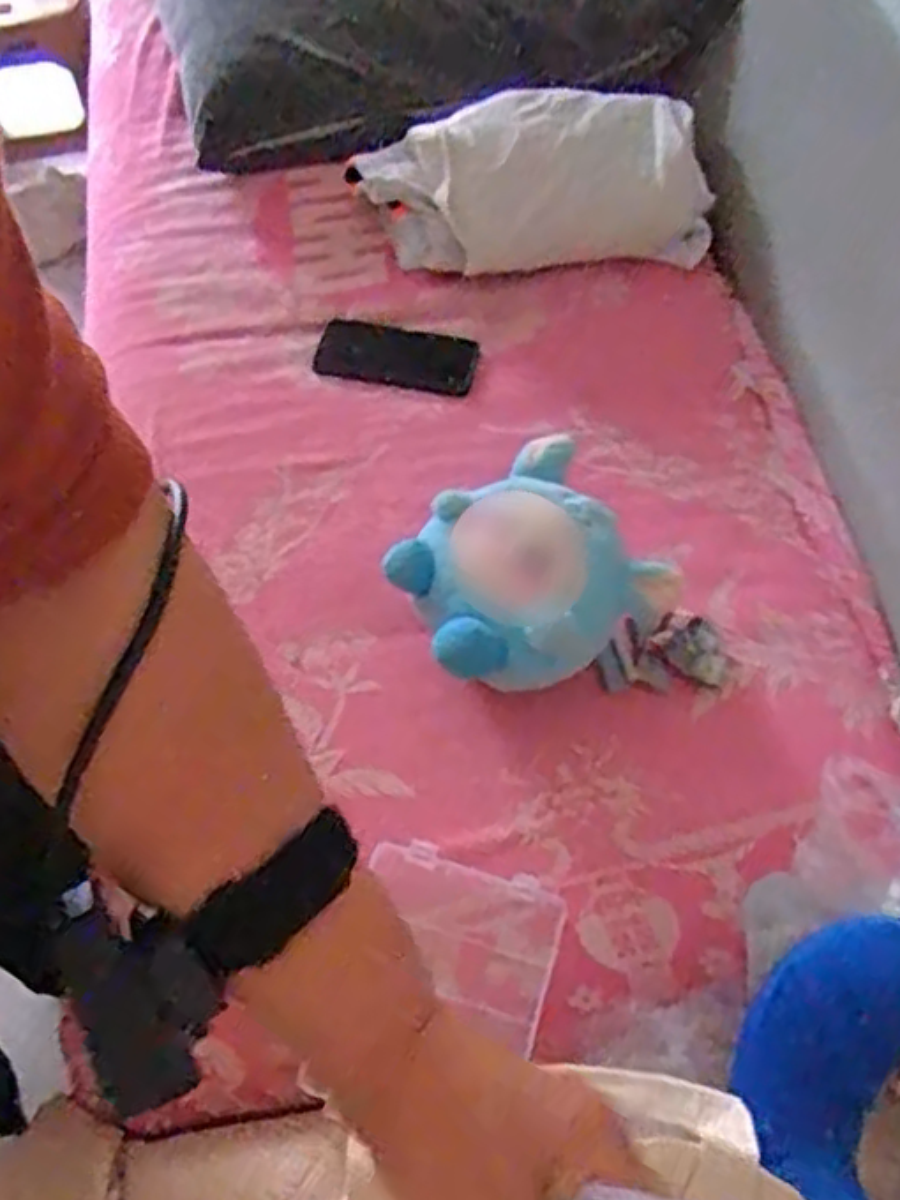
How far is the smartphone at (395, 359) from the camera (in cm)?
104.2
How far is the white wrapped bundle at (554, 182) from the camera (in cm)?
109.1
